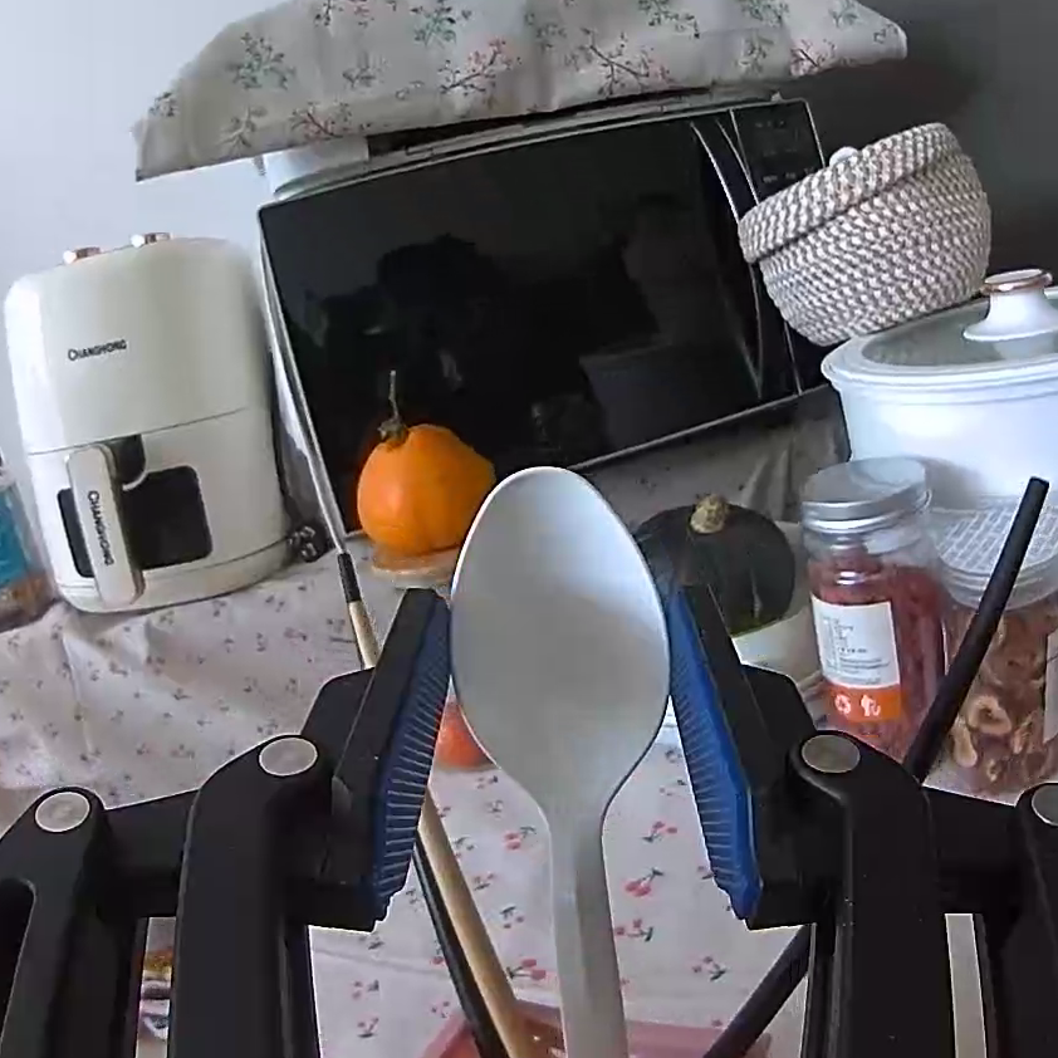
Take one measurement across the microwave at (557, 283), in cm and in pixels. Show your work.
Actual size ≈ 26.1 cm
Edge pixels: (515, 120), (604, 460)
Size in the image = √((604 − 515)² + (460 − 120)²) = 351 px
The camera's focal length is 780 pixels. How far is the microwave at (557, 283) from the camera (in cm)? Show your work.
Depth = focal length × actual size / size in the image = 780 × 26.1 / 351 = 58.0 cm
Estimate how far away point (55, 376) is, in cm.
51.8
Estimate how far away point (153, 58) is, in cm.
73.6
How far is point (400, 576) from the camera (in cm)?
41.9
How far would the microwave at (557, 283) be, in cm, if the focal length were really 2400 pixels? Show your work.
Depth = focal length × actual size / size in the image = 2400 × 26.1 / 351 = 178.5 cm
